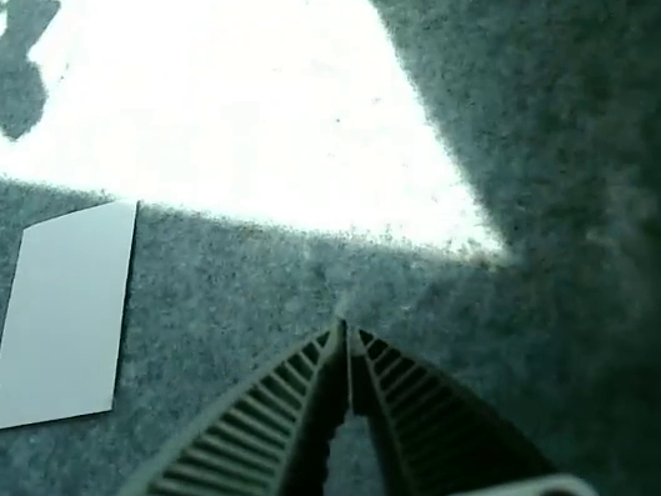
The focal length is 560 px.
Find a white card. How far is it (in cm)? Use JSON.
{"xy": [68, 312], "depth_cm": 22.7}
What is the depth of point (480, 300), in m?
0.165
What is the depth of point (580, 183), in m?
0.166
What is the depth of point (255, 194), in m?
0.211
